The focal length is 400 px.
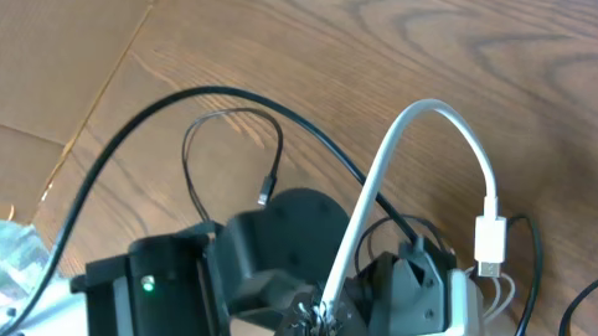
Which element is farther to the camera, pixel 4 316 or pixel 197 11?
pixel 197 11

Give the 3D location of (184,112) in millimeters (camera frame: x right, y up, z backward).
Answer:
(-212, 103, -755)

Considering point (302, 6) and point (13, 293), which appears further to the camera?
point (13, 293)

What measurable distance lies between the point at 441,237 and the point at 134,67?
2.445ft

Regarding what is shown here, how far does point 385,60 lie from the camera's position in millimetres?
550

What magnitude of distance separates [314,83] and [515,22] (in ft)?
0.893

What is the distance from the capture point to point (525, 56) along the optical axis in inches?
17.76

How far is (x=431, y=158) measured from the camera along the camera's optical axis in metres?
0.478

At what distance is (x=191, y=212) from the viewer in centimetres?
67.2

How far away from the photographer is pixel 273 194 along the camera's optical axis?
1.937 feet

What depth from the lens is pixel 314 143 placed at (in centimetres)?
57.4

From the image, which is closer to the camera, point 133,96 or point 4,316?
point 4,316

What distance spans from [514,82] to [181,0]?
2.266 feet

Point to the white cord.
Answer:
[398, 127]

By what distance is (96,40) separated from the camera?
89.2 cm

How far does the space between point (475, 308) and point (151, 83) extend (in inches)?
30.33

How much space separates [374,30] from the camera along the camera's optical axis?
57.4cm

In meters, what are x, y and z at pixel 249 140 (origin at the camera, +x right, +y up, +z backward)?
(-0.077, 0.043, -0.644)

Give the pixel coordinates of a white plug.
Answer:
(490, 239)
